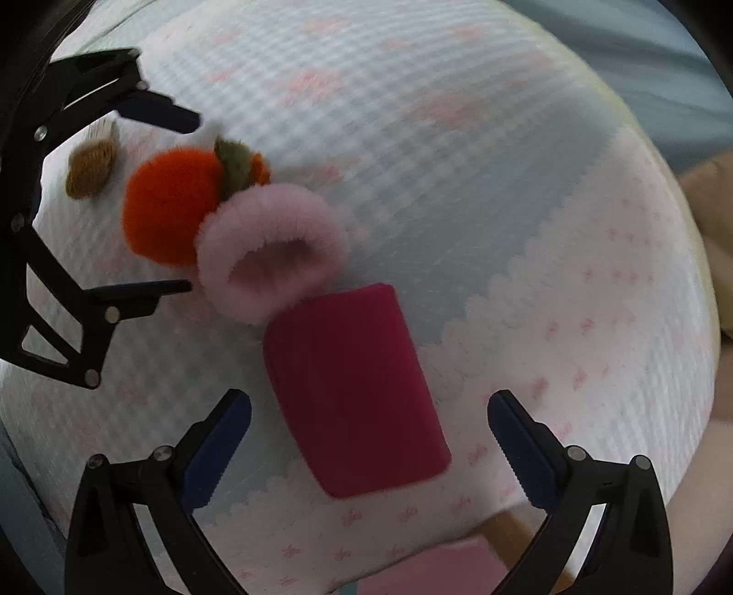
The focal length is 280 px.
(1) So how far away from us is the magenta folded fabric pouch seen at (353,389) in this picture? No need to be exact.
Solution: 97 mm
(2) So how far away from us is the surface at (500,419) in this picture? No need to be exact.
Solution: 91 mm
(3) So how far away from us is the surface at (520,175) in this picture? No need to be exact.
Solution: 140 mm
